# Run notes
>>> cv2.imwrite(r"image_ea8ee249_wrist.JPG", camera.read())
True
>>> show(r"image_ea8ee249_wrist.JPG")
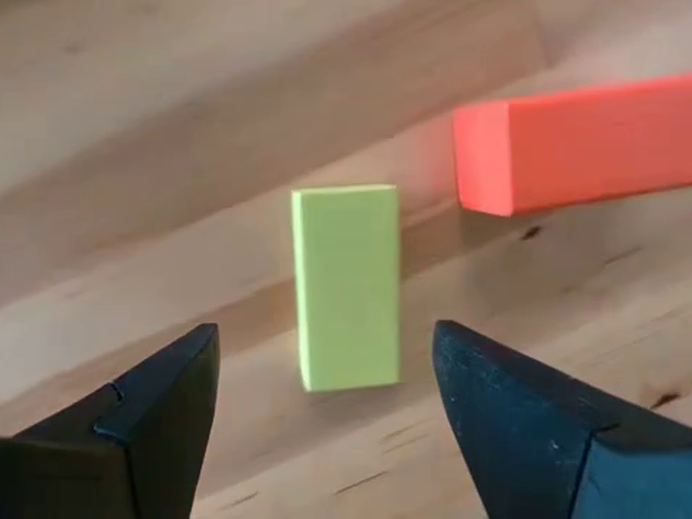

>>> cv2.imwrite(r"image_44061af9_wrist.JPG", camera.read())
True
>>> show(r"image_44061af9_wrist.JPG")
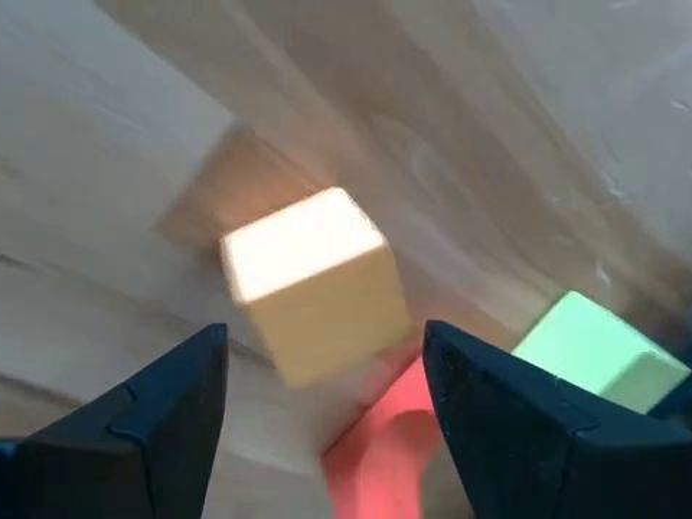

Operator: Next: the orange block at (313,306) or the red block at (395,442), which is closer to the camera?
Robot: the orange block
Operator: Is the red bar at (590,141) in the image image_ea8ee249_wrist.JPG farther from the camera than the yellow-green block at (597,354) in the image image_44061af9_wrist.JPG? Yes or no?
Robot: no
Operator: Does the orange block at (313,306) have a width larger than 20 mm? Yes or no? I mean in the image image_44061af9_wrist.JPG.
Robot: yes
